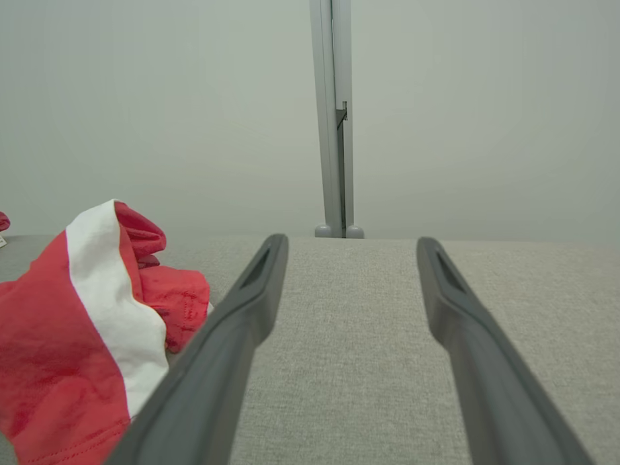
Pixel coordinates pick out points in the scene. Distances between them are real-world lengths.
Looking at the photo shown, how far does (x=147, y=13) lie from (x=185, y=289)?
0.61 m

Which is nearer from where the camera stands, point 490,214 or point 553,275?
point 553,275

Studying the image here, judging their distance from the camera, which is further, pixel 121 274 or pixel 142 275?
pixel 142 275

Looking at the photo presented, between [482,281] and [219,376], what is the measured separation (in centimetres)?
31.0

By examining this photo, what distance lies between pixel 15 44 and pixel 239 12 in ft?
1.64

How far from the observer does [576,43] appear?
0.46 meters

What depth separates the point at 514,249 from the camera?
37.4 cm

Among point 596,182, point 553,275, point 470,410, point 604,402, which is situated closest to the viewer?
point 470,410

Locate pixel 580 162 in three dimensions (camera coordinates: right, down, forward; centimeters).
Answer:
(50.6, -13.2, 54.0)

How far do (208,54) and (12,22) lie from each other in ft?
1.40

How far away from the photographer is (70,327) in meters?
0.21

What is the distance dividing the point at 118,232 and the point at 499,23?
60.7cm

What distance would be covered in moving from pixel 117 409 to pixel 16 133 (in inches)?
35.15

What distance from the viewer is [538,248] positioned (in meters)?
0.38

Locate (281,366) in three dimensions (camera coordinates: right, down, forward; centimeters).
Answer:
(-2.0, 9.7, 24.2)

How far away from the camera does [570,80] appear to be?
489 millimetres

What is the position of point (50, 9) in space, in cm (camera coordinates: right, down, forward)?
(-50.3, -43.2, 66.8)

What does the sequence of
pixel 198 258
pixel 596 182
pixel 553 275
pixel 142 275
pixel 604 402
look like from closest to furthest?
pixel 604 402, pixel 142 275, pixel 553 275, pixel 198 258, pixel 596 182

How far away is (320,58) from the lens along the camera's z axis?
588 millimetres

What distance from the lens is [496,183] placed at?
59.9cm

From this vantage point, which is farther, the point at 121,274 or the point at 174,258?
the point at 174,258

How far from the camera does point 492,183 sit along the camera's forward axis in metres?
0.60

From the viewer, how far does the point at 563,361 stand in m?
0.21
